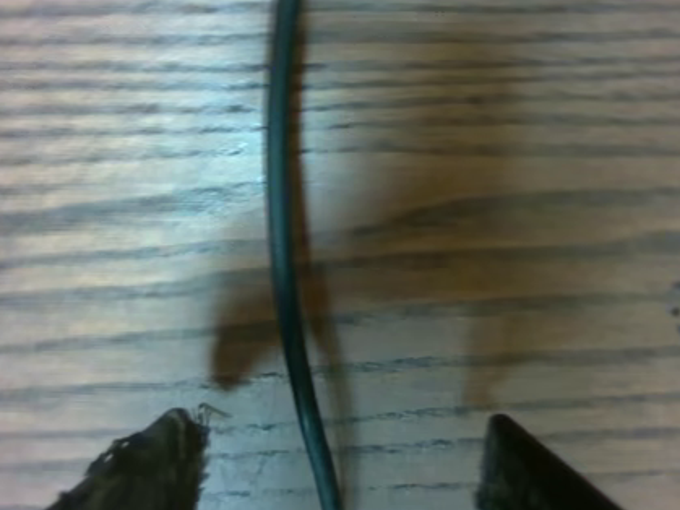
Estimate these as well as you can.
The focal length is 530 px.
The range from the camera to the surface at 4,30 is 91 mm.
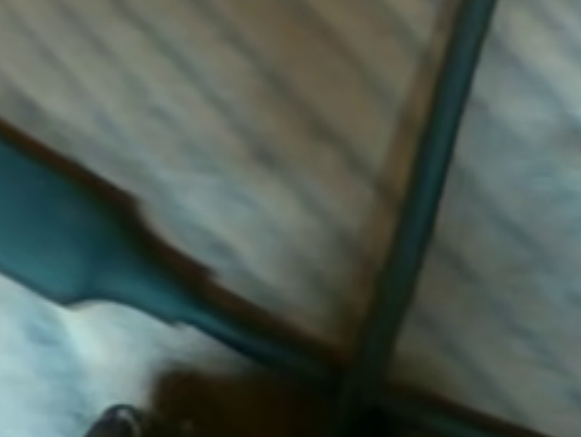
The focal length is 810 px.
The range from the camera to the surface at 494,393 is 98 mm.
